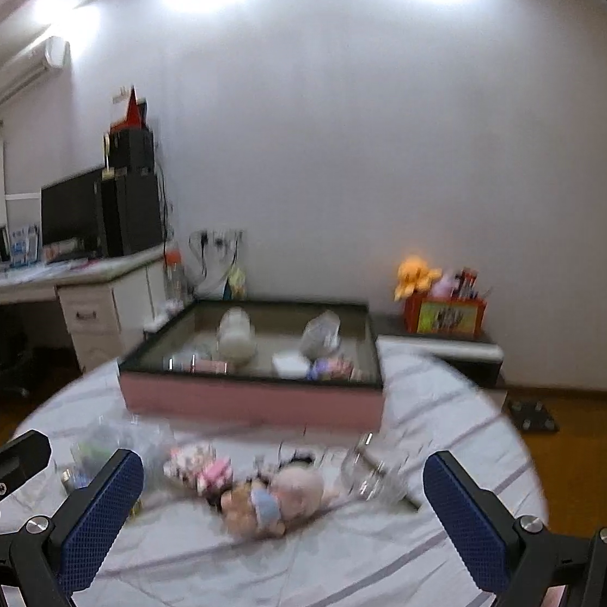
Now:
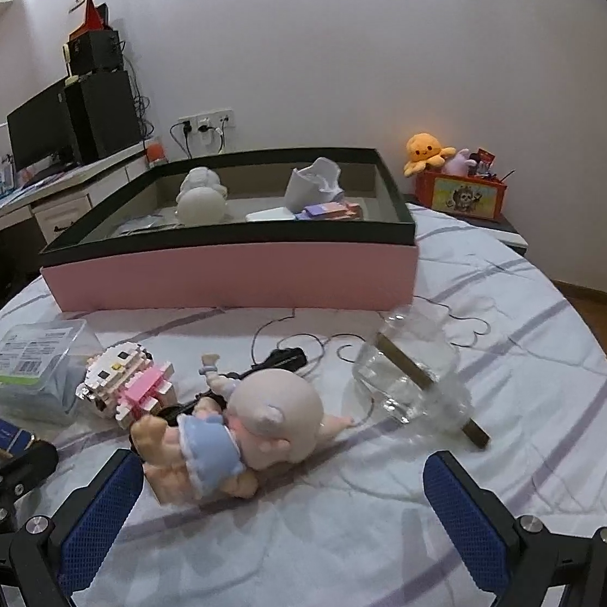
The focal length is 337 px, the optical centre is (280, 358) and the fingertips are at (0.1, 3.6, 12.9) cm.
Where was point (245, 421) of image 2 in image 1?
[284, 490]
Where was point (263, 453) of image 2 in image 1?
[292, 508]
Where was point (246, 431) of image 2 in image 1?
[284, 496]
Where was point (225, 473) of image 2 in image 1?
[272, 518]
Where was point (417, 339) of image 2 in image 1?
[381, 449]
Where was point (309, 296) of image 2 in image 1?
[314, 420]
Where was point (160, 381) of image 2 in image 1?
[225, 468]
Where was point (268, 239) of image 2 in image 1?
[294, 386]
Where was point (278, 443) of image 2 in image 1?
[301, 502]
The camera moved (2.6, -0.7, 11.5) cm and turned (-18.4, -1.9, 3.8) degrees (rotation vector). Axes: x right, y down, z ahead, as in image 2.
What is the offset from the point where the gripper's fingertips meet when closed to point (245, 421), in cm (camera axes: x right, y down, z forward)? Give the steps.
Match in image 1: (284, 490)
Lens distortion: small
Without the rotation = (284, 490) rotated by (18.4, 1.9, -3.8) degrees = (299, 375)
Shift in x = 299 − 245 = 54 px
Pixels from centre = 299 − 280 = 19 px
Depth = (focal length × move right − pixels from centre × move ahead) ÷ shift = (337 × 2.6 − 19 × 11.5) ÷ 54 = (876.2 − 218.5) ÷ 54 = 657.7 ÷ 54 = 12.2 cm
Right of the camera = (x − centre x) × depth ÷ focal length = (245 − 280) × 12.2 ÷ 337 = -1.3 cm
Down from the camera = (y − centre y) × depth ÷ focal length = (421 − 358) × 12.2 ÷ 337 = 2.3 cm
From the fingertips = (right, down, depth) − fingertips = (-1.3, 2.3, 12.2) − (0.1, 3.6, 12.9) = (-1.4, -1.3, -0.7) cm
Would the fingertips close on that exact spot? maybe
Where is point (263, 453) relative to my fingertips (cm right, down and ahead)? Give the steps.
Match in image 1: (292, 508)
Lens distortion: too large to triangulate
Depth ≈ 11.7 cm
Right of the camera = (x − centre x) × depth ÷ focal length = (263 − 280) × 11.7 ÷ 337 = -0.6 cm
Down from the camera = (y − centre y) × depth ÷ focal length = (453 − 358) × 11.7 ÷ 337 = 3.3 cm
From the fingertips = (right, down, depth) − fingertips = (-0.6, 3.3, 11.7) − (0.1, 3.6, 12.9) = (-0.7, -0.3, -1.2) cm
Would the fingertips close on that exact spot? yes
